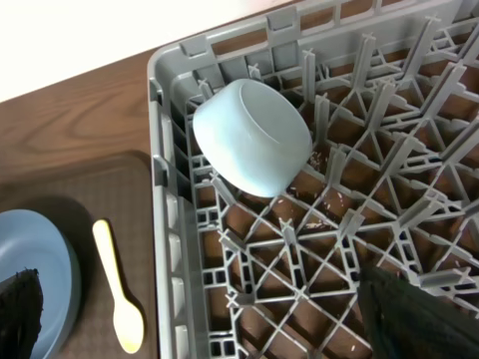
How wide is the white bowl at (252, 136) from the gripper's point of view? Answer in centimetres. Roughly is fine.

roughly 10 cm

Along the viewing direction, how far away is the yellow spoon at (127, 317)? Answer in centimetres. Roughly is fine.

roughly 36 cm

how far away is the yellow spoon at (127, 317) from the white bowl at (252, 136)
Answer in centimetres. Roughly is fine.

roughly 24 cm

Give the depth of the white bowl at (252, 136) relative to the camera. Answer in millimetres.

roughly 282 mm

